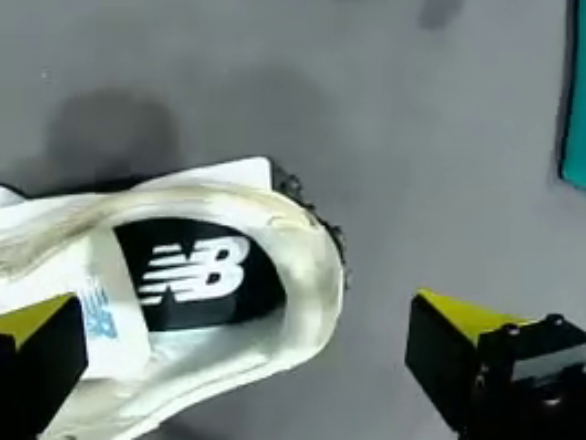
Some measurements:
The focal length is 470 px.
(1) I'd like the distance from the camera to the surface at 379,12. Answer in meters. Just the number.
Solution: 0.266
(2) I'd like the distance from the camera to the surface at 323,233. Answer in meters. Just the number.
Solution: 0.180
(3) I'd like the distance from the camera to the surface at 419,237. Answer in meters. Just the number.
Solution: 0.290
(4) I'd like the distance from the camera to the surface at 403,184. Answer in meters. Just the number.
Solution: 0.283
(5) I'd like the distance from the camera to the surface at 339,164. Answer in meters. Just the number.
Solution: 0.271
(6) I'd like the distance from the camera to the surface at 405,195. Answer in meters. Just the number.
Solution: 0.284
